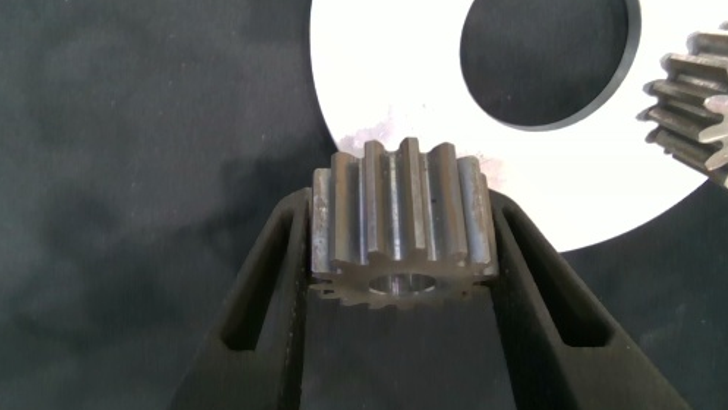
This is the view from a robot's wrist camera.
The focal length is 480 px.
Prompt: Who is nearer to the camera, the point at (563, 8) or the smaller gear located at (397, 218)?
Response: Should be the smaller gear located at (397, 218).

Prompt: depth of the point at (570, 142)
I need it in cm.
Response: I'd estimate 15 cm.

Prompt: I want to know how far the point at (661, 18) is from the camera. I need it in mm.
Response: I'd estimate 137 mm.

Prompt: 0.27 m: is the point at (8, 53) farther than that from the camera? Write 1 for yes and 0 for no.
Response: 0

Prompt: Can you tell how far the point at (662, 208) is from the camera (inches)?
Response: 6 in from the camera.

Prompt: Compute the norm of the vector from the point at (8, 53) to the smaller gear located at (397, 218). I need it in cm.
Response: Best guess: 14 cm.

